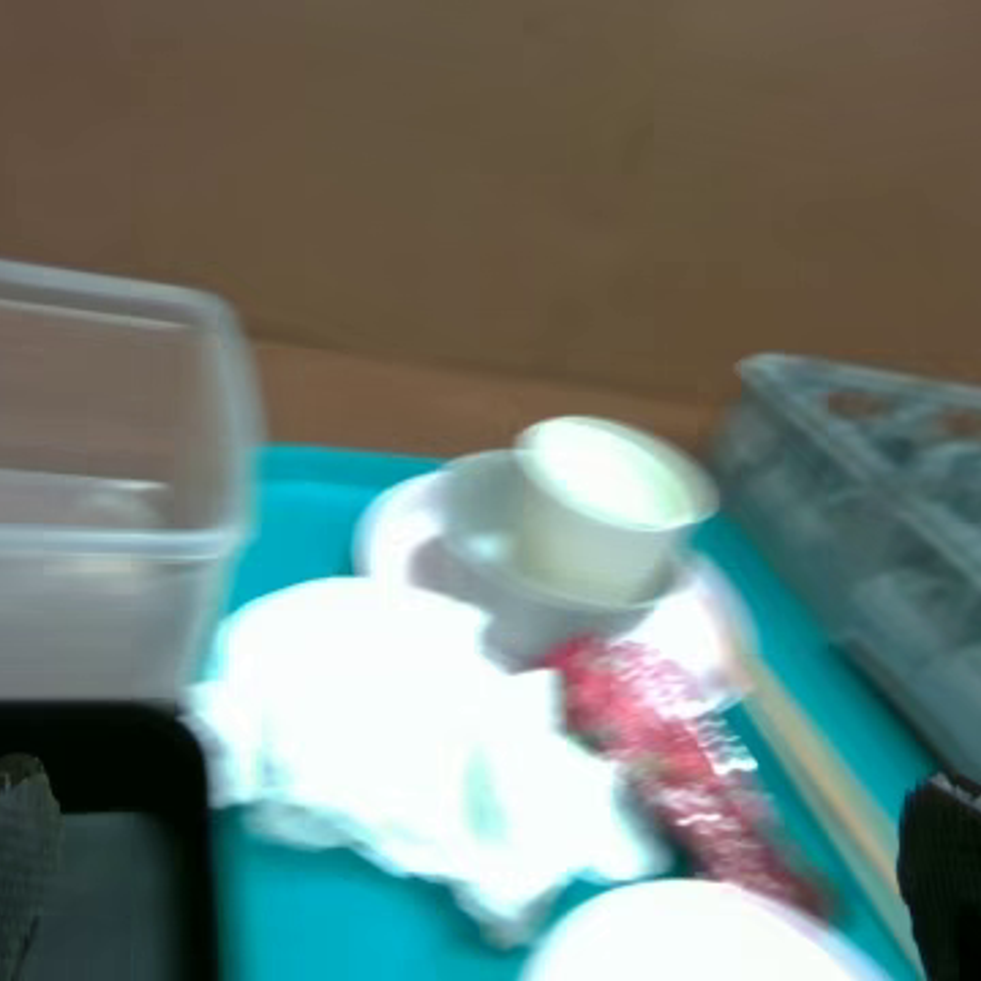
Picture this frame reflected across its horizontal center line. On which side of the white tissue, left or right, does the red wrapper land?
Right.

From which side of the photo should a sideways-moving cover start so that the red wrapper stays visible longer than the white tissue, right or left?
Left.

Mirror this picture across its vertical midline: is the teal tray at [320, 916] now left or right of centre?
Right.

